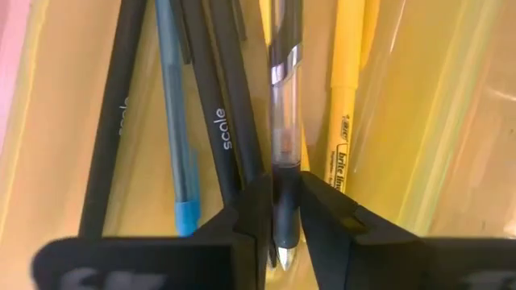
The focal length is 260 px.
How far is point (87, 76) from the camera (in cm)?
11.5
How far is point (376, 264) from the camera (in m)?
0.050
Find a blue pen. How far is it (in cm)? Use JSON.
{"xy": [179, 146], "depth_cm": 11.3}
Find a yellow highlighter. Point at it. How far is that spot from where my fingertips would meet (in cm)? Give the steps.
Where the fingertips would meet: at (282, 188), depth ~ 10.9 cm
Yellow highlighter: at (345, 104), depth ~ 10.7 cm
Ahead = object depth - fingertip depth = 10.7 - 10.9 = -0.2 cm
Right of the fingertips ~ 2.5 cm
Down from the fingertips ~ -3.5 cm
Distance = sqrt(ahead**2 + right**2 + down**2) = sqrt((-0.2)**2 + 2.5**2 + (-3.5)**2) = 4.3 cm
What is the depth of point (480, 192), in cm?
11.9
